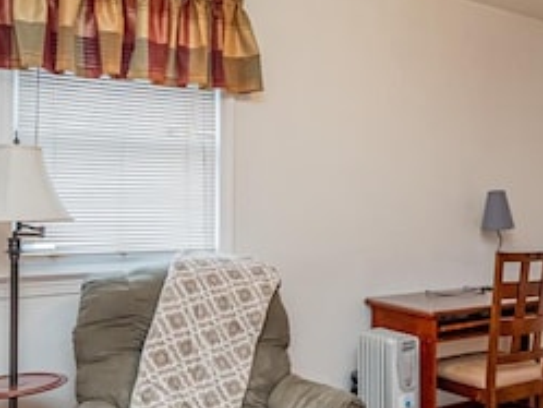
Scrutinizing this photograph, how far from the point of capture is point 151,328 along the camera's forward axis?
2851 mm

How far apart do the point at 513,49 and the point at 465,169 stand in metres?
0.87

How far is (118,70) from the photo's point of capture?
3.04 metres

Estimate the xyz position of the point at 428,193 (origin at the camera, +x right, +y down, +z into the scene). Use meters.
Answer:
(0.89, -0.06, 3.88)

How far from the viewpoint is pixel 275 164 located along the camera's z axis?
3463 mm

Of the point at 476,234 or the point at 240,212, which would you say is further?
the point at 476,234

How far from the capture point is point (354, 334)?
3629mm

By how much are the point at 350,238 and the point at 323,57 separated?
941 millimetres

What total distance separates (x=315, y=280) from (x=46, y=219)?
1.45m

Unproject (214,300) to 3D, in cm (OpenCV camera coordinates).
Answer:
(-20, 38, 292)

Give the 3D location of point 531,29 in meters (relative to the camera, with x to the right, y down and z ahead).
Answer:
(1.66, -1.13, 4.25)

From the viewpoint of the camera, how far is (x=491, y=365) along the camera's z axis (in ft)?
9.95

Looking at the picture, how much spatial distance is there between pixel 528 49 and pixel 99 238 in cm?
281

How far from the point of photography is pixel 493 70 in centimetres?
411

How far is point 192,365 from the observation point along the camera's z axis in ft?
9.26

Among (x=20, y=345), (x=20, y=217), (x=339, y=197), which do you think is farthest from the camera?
(x=339, y=197)

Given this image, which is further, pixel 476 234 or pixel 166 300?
pixel 476 234

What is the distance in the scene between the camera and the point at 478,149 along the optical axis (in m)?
4.05

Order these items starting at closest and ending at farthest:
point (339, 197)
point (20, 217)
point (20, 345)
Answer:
point (20, 217), point (20, 345), point (339, 197)

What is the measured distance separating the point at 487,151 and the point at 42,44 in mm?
2464

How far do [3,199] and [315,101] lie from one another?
1594 mm

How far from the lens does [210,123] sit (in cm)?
336

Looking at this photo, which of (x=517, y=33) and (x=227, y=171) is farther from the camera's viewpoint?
(x=517, y=33)
